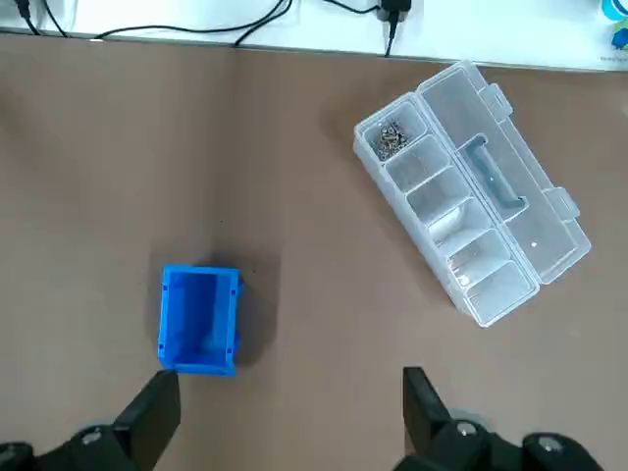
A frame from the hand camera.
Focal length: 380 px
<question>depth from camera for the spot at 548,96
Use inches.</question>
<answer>25.9 in</answer>
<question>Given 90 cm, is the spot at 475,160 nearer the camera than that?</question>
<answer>yes</answer>
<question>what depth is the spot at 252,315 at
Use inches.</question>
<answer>25.4 in</answer>
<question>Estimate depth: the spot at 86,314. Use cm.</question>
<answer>64.3 cm</answer>
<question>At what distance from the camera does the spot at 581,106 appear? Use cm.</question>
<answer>65.8 cm</answer>
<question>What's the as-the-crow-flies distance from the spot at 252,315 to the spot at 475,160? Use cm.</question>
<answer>44.3 cm</answer>
